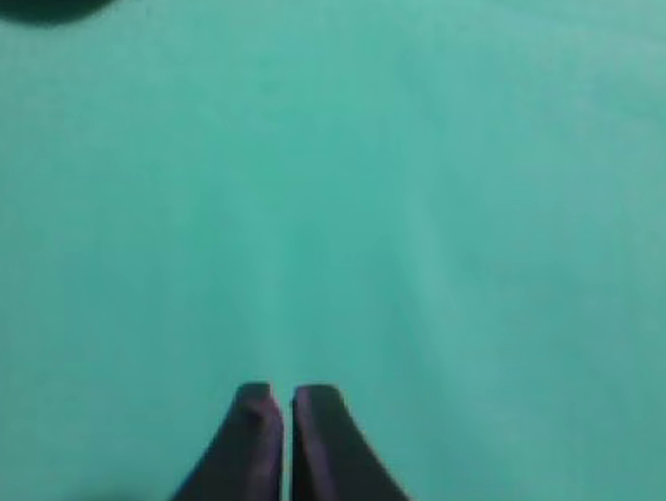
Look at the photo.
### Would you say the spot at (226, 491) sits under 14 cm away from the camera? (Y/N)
Y

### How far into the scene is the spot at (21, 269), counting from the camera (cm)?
23.6 cm

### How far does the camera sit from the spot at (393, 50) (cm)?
23.5 cm

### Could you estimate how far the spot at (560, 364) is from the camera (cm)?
23.7 cm

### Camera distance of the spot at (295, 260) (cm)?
23.9 cm

